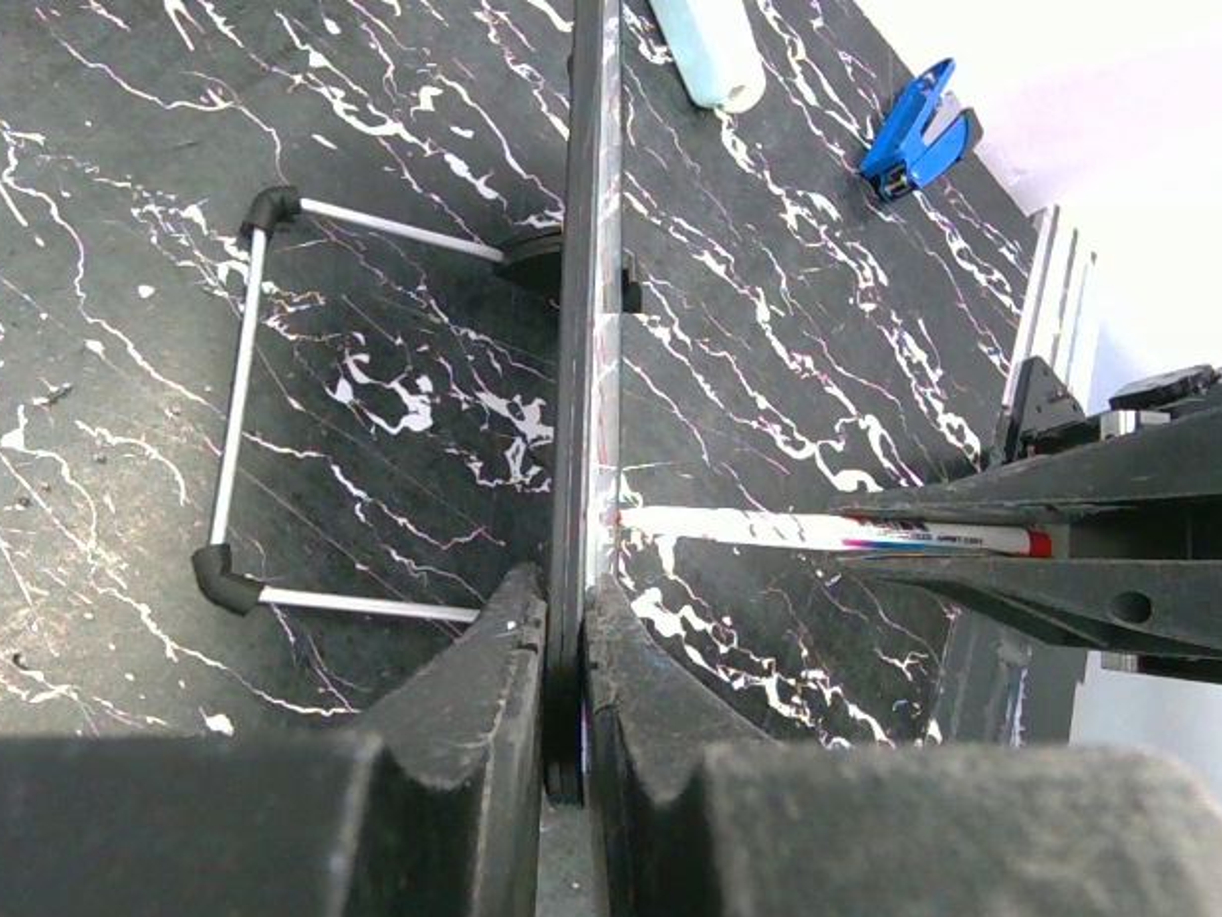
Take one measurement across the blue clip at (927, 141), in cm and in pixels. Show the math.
Real size ≈ 5.7 cm
Edge pixels: (895, 105), (949, 165)
Size in pixels = √((949 - 895)² + (165 - 105)²) = 81 px
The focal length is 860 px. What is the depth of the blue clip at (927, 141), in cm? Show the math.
Depth = focal length · real size / size in pixels = 860 · 5.7 / 81 = 60.5 cm
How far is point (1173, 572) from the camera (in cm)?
19.9
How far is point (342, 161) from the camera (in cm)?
34.5
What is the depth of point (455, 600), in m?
0.32
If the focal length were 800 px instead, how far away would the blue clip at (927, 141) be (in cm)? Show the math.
Depth = focal length · real size / size in pixels = 800 · 5.7 / 81 = 56.3 cm
